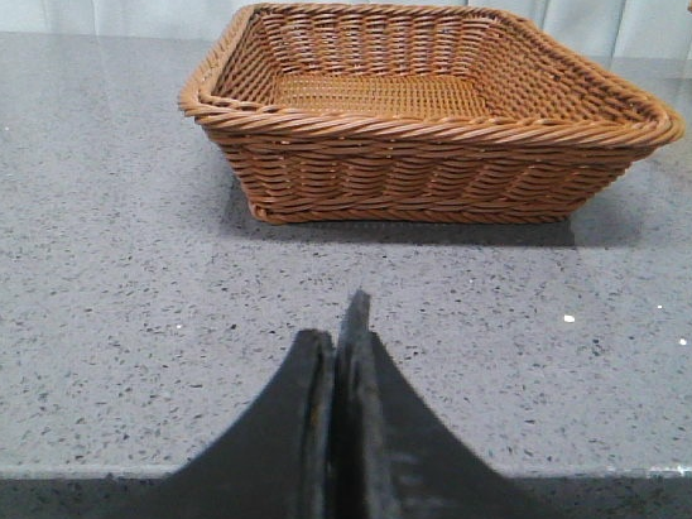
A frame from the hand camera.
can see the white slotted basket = NO.
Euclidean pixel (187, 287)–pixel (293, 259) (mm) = 51
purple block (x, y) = Not in this picture.
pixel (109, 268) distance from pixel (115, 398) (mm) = 87
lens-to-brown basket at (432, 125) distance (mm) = 270
